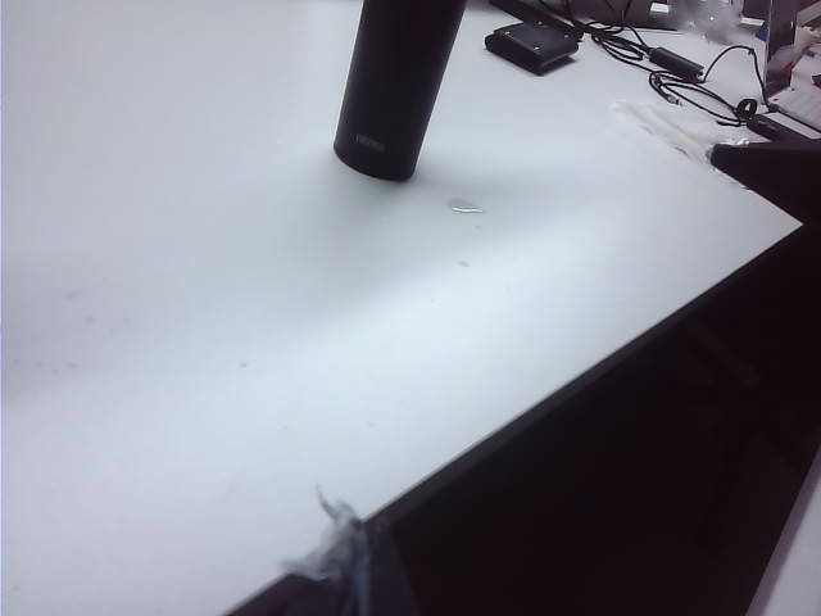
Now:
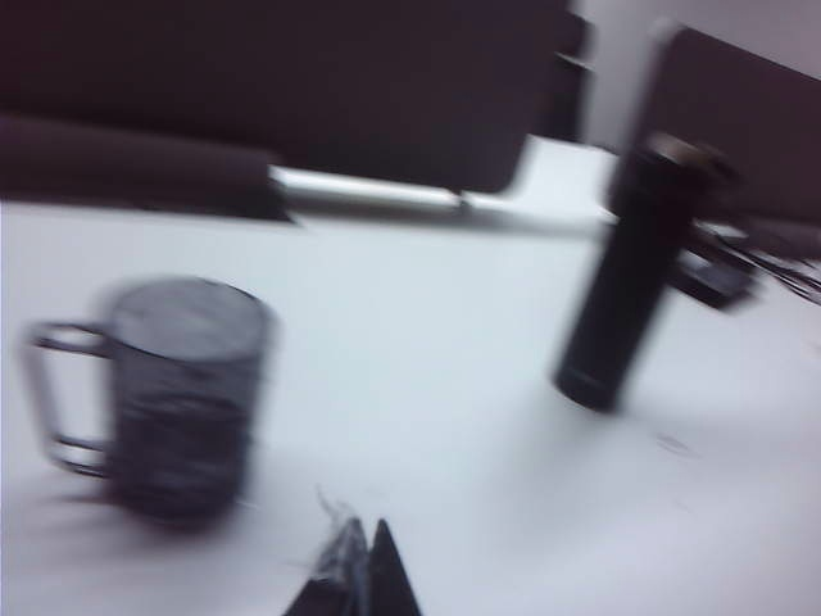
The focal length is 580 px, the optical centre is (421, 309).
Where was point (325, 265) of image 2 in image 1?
[32, 32]
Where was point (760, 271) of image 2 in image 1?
[578, 33]
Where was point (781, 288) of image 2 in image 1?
[600, 51]
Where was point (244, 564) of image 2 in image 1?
out of view
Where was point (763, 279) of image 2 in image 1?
[581, 41]
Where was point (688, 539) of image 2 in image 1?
[472, 297]
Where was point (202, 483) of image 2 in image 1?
out of view
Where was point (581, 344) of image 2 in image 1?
[362, 103]
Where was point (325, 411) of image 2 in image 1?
[15, 209]
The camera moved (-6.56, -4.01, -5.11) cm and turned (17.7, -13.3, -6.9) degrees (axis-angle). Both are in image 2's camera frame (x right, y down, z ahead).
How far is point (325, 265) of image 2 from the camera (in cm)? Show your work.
Same point in image 1: (32, 32)
Lens distortion: small
Corrected for the turn = (32, 32) rotated by (-17.7, 13.3, 6.9) degrees = (247, 218)
Shift in x = 247 - 325 = -78 px
Pixels from centre = 247 - 421 = -174 px
Depth = (focal length * move right - pixels from centre * move ahead) / shift = (580 * (-6.56) - (-174) * (-5.11)) / (-78) = (-3804.8 - 889.14) / (-78) = -4693.94 / (-78) = 60.2 cm
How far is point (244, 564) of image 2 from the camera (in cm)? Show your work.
Same point in image 1: out of view, so can't triangulate
Depth ≈ 27.7 cm
